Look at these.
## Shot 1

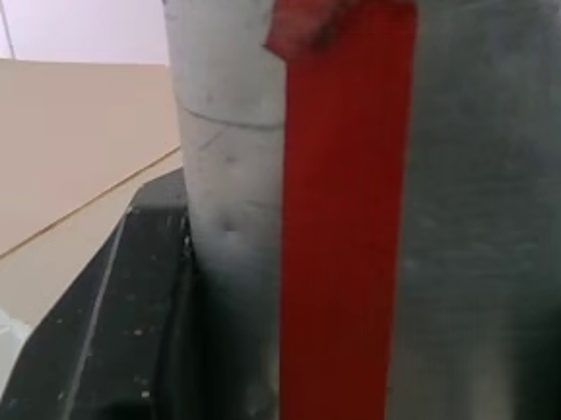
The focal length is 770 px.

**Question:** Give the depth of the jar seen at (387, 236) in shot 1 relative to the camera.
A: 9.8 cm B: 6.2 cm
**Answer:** B

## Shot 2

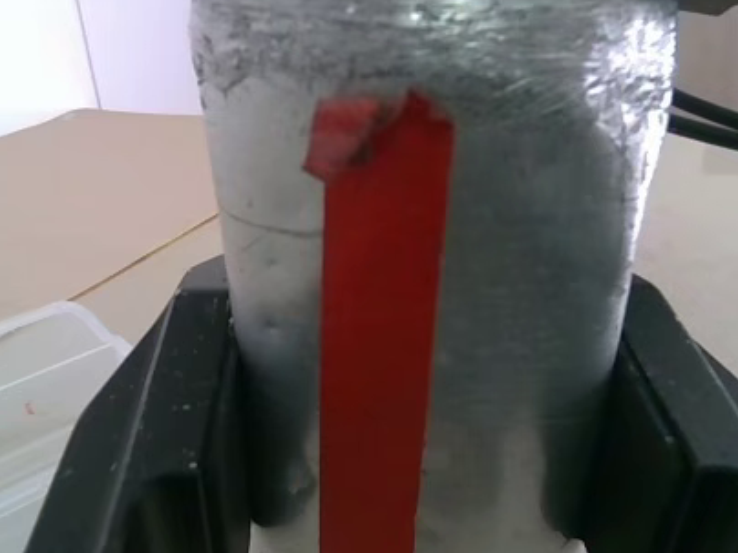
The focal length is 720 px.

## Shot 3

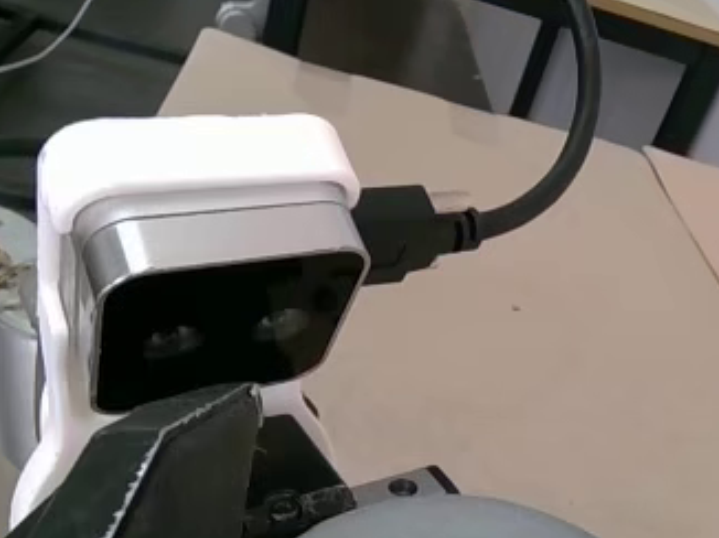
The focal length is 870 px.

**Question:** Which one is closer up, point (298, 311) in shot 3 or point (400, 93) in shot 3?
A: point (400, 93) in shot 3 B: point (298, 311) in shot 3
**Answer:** B

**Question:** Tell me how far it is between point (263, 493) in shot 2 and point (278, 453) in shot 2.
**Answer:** 0.7 cm.

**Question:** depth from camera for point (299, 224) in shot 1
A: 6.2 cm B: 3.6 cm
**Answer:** A

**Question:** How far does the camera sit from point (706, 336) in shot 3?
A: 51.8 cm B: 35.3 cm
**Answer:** A

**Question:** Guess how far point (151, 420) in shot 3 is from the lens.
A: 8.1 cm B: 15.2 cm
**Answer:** A

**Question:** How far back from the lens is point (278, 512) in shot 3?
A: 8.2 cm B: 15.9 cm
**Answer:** B

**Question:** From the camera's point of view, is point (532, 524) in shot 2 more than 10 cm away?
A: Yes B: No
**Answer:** B

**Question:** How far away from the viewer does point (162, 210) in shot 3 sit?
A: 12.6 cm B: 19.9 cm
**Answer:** A

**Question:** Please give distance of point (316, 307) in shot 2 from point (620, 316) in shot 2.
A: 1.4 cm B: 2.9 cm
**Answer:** B

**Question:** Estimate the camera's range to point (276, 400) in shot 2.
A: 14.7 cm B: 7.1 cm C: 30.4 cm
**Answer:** B

